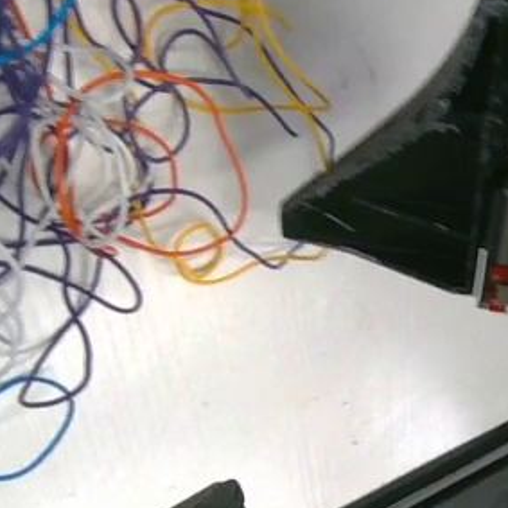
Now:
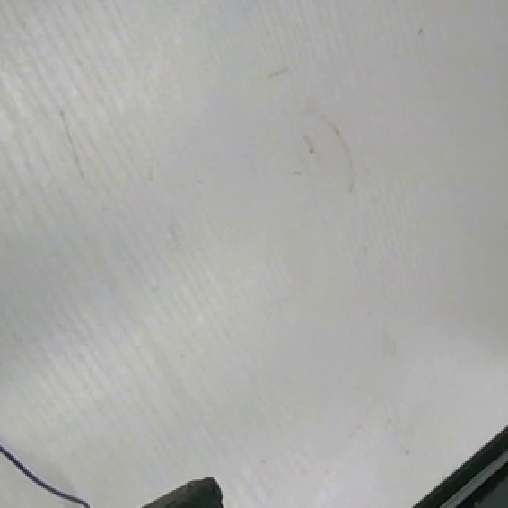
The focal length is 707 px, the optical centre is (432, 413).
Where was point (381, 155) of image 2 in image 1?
hidden
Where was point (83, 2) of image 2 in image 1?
out of view
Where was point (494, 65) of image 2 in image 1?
out of view
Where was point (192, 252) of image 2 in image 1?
[197, 146]
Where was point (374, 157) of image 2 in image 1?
hidden
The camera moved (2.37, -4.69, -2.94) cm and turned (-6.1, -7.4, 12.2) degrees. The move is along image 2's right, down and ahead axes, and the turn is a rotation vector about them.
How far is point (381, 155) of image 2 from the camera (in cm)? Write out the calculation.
Match in image 1: hidden, so can't triangulate
Estimated depth ≈ 35.8 cm
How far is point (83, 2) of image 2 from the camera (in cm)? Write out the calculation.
Match in image 1: out of view, so can't triangulate
Estimated depth ≈ 25.2 cm
